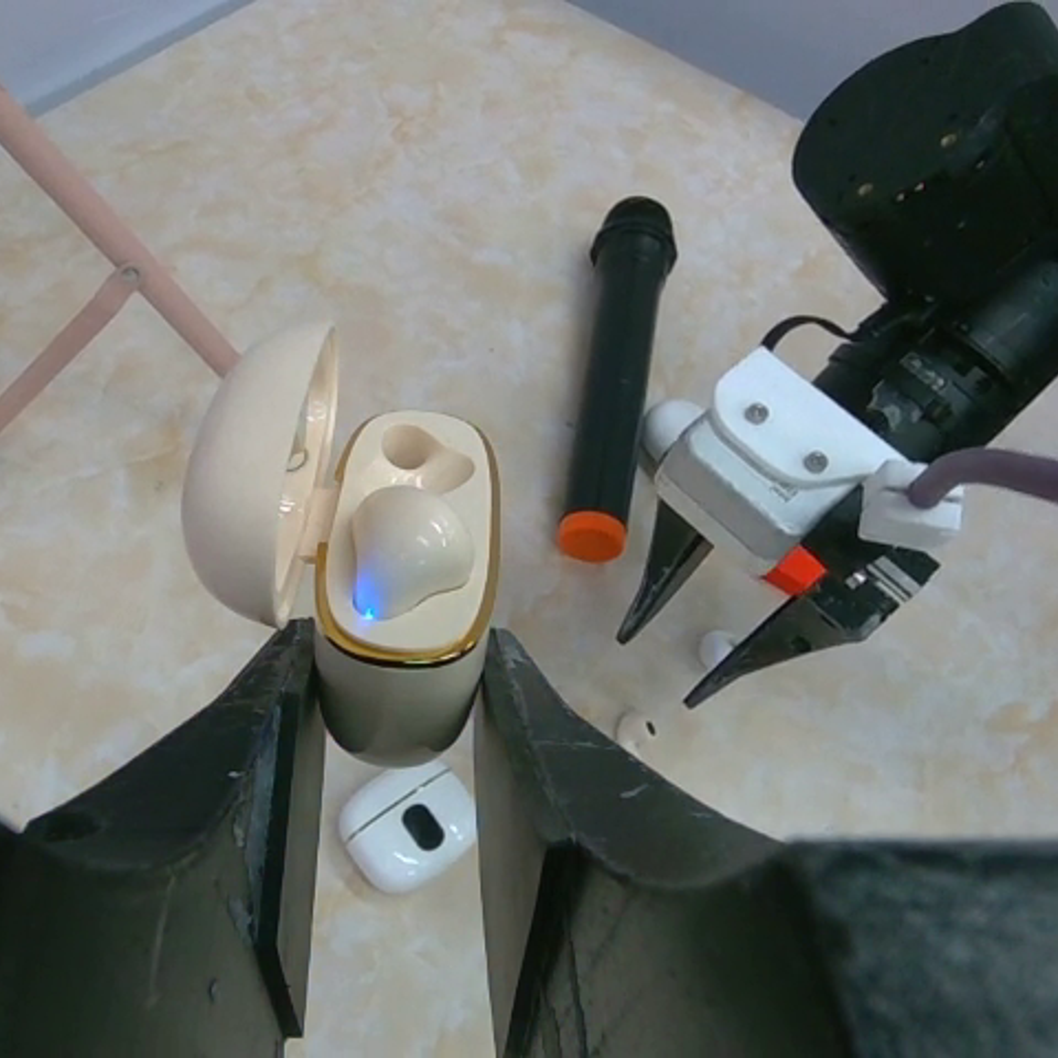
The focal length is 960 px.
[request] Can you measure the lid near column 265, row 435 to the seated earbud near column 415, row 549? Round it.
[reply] 2 cm
